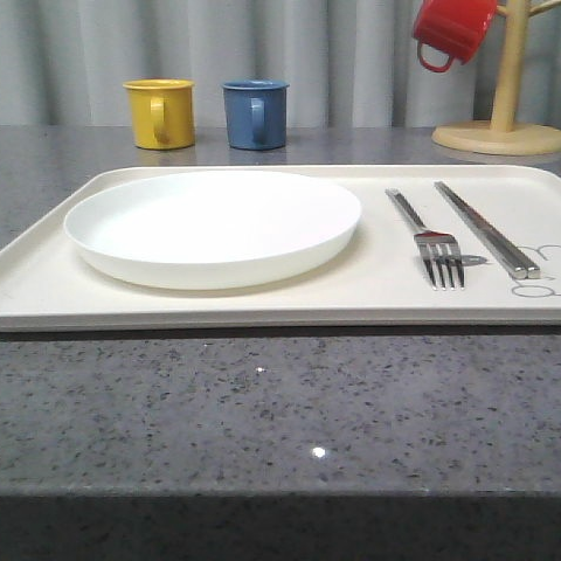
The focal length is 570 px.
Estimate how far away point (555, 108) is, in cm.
80.5
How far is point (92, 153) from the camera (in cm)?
85.7
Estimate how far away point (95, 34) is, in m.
0.727
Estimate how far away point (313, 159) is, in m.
0.790
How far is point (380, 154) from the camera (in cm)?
78.2
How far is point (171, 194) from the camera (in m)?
0.436
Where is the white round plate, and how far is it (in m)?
(112, 229), 0.387 m
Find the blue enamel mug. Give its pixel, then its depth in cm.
(255, 108), 60.3 cm
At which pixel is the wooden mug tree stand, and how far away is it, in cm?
(498, 136), 66.2 cm
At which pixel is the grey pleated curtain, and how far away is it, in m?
(8, 62), 0.742 m
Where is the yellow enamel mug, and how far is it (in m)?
(161, 112), 0.604 m
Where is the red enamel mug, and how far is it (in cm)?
(445, 32), 60.8 cm
